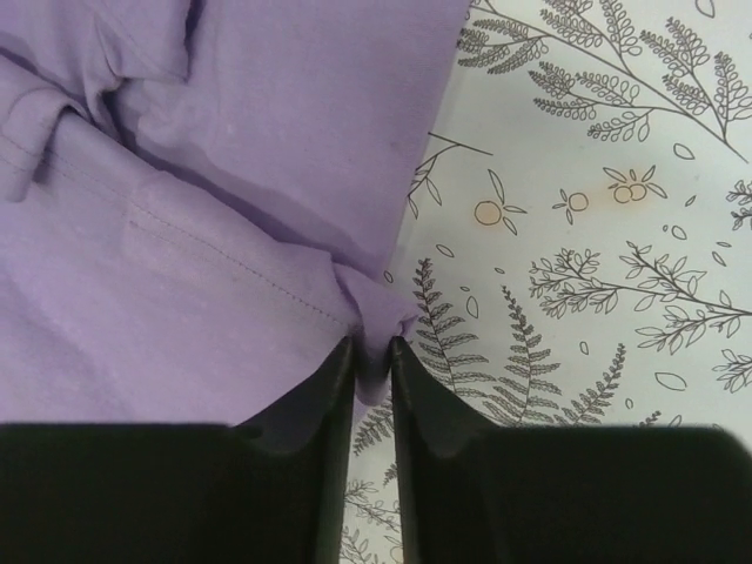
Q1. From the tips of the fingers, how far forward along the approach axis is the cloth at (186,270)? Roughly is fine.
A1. 3 cm forward.

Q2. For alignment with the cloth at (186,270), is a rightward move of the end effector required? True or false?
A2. False.

